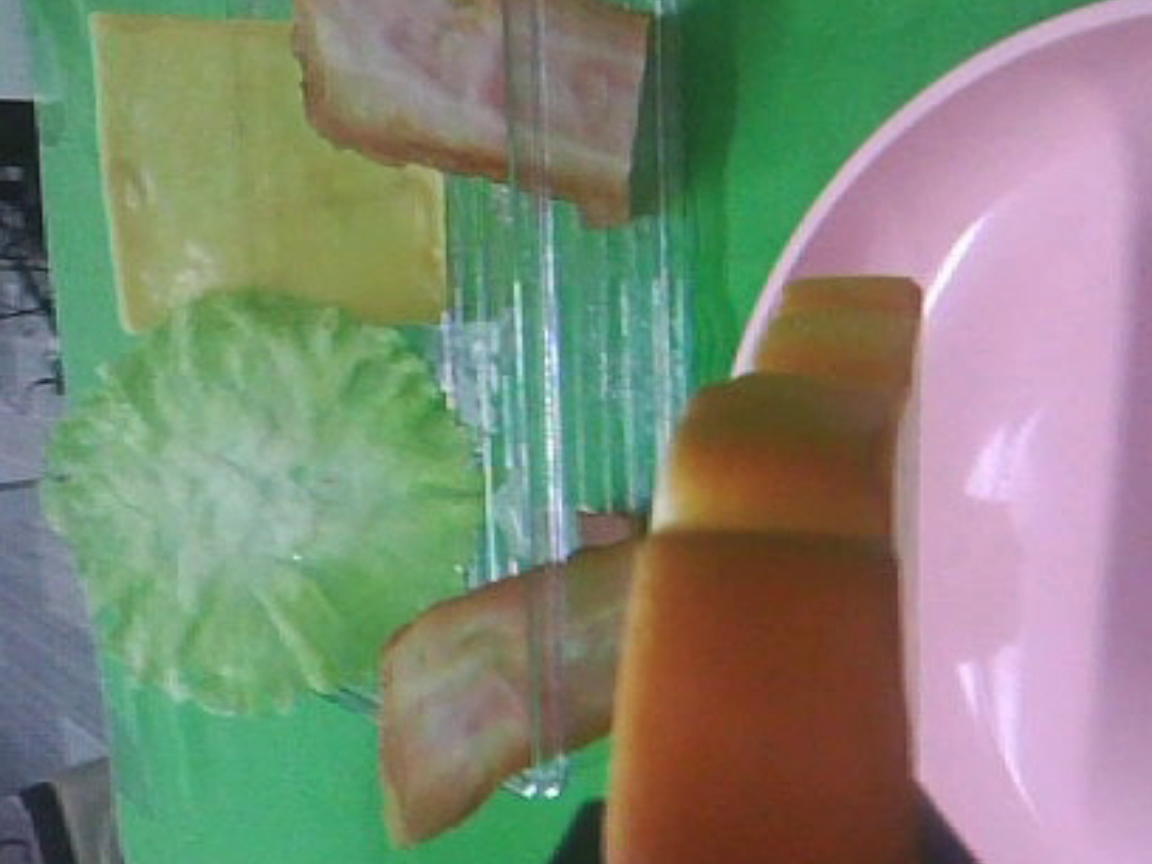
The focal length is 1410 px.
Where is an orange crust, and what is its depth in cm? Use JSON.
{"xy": [763, 806], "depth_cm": 8.1}
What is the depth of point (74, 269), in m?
0.662
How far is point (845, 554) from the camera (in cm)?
9.0
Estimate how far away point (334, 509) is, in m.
0.396
